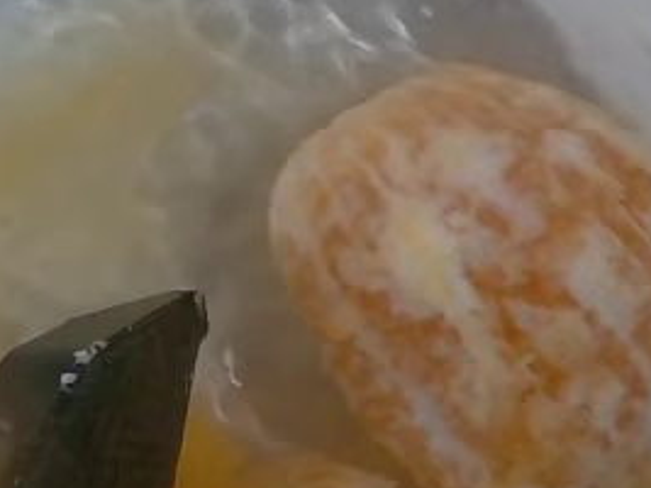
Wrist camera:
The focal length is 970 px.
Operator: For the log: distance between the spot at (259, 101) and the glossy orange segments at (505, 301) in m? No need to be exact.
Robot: 0.04m.
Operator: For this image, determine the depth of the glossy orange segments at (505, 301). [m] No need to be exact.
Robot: 0.10m.
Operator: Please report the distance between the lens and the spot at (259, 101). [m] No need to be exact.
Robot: 0.12m.
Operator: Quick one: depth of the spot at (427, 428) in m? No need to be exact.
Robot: 0.10m.
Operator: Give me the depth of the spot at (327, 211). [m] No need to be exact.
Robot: 0.10m.
